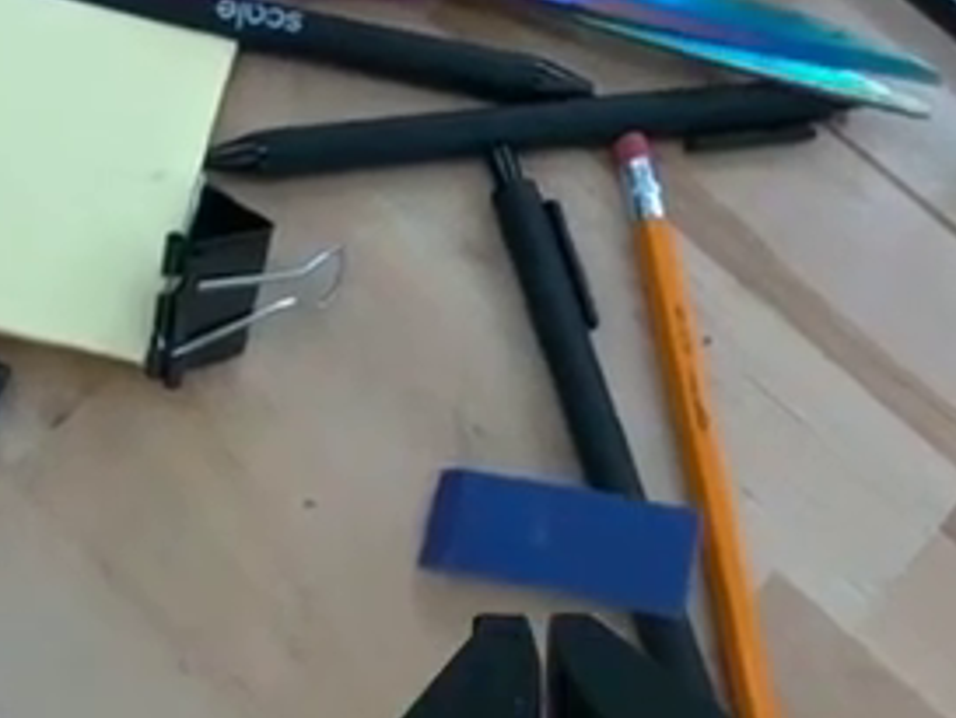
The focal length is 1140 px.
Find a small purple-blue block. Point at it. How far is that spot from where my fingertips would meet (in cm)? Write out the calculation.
Where the fingertips would meet: pixel (563, 681), depth: about 10.9 cm
Small purple-blue block: pixel (558, 534), depth: about 21.3 cm
Forward = object depth - fingertip depth = 21.3 - 10.9 = 10.4 cm
Right of the fingertips: about 0.9 cm
Down from the fingertips: about -1.0 cm
Distance = sqrt(forward^2 + right^2 + down^2) = sqrt(10.4^2 + 0.9^2 + (-1.0)^2) = 10.5 cm
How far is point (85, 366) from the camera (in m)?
0.223
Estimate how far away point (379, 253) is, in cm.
23.6
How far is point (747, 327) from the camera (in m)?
0.241
